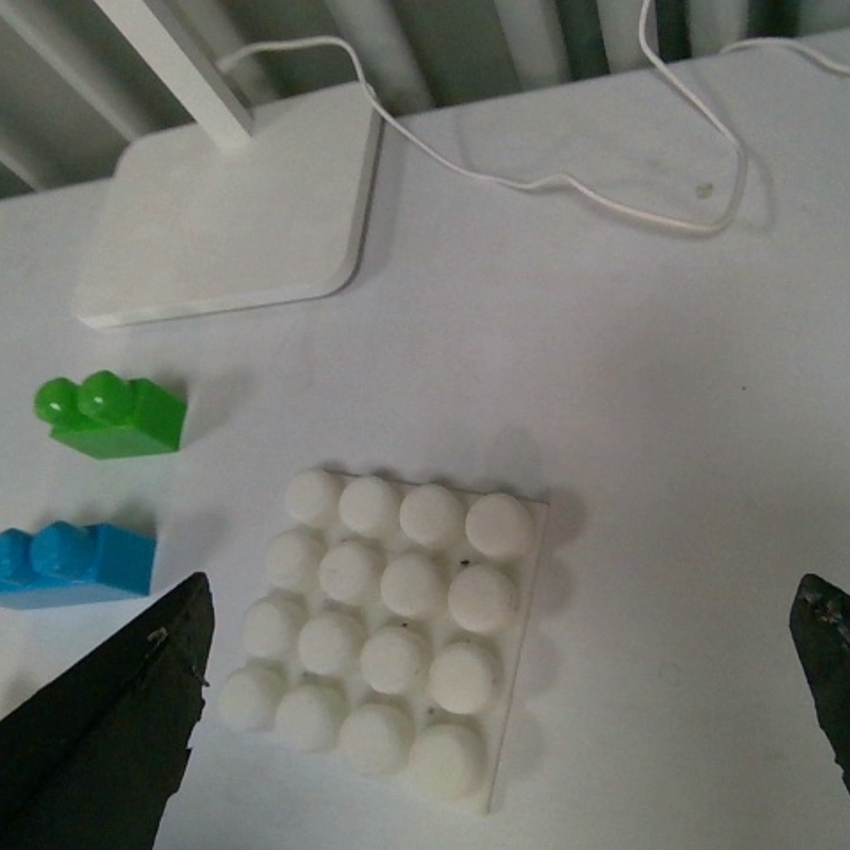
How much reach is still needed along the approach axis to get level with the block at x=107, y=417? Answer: 24.8 cm more.
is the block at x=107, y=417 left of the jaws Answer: yes
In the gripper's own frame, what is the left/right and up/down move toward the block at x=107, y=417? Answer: Go 17.8 cm left and 10.8 cm down.
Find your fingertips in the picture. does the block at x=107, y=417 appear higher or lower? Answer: In the picture, the block at x=107, y=417 appears higher than the fingertips.
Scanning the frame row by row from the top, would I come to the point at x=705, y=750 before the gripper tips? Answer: No.
